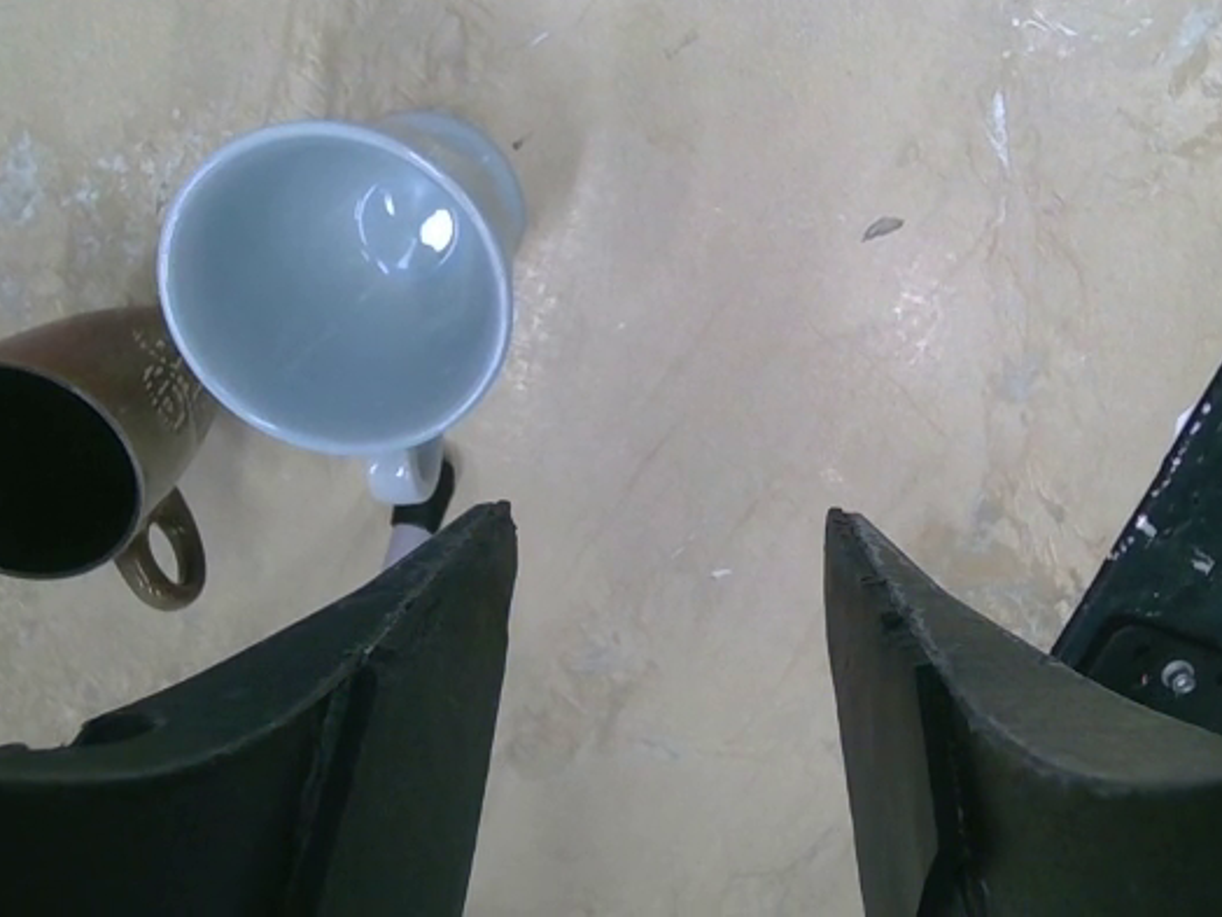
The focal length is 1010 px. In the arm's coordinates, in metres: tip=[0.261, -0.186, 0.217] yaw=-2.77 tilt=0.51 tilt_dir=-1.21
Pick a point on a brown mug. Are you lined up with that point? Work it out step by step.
Brown mug: pixel (43, 432)
Where the gripper would land: (689, 238)
Offset right in the image ≈ -0.205 m
Offset up in the image ≈ -0.054 m
Image right, in the arm's axes = (cos(yaw), sin(yaw)) = (cos(-2.77), sin(-2.77)) = (-0.932, -0.363)
Image up, in the arm's axes = (-sin(yaw), cos(yaw)) = (0.363, -0.932)
Move = offset right × image right + offset up × image up = -0.205 × (-0.932, -0.363) + (-0.054) × (0.363, -0.932) = (0.171, 0.125) m
New position = tip + move = (0.261, -0.186) + (0.171, 0.125) = (0.432, -0.061) m
Length of the move = √(0.171² + 0.125²) = 0.212 m
Lined up (within 0.02 m)? 0.212 ≥ 0.02, so no
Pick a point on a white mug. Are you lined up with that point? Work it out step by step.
White mug: pixel (346, 227)
Where the gripper would land: (689, 238)
Offset right in the image ≈ -0.106 m
Offset up in the image ≈ 0.009 m
Image right, in the arm's axes = (cos(yaw), sin(yaw)) = (cos(-2.77), sin(-2.77)) = (-0.932, -0.363)
Image up, in the arm's axes = (-sin(yaw), cos(yaw)) = (0.363, -0.932)
Move = offset right × image right + offset up × image up = -0.106 × (-0.932, -0.363) + 0.009 × (0.363, -0.932) = (0.102, 0.030) m
New position = tip + move = (0.261, -0.186) + (0.102, 0.030) = (0.363, -0.156) m
Length of the move = √(0.102² + 0.030²) = 0.106 m
Lined up (within 0.02 m)? 0.106 ≥ 0.02, so no
